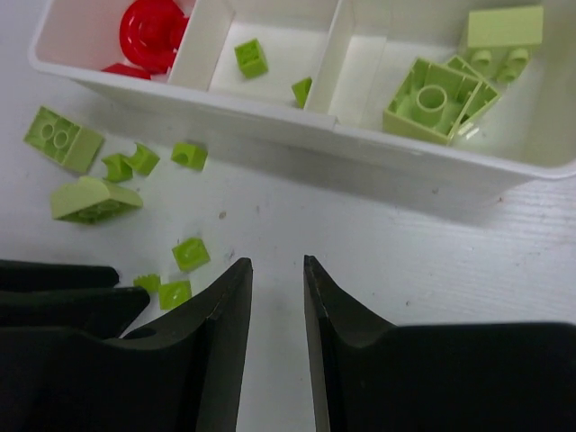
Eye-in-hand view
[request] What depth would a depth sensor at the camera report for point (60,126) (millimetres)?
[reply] 260
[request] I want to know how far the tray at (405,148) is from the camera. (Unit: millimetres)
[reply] 149
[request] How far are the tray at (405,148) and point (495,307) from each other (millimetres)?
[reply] 99
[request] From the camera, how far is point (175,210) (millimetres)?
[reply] 242
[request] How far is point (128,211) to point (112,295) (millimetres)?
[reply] 75
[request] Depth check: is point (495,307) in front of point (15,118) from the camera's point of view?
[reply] yes
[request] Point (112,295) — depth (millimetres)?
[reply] 196
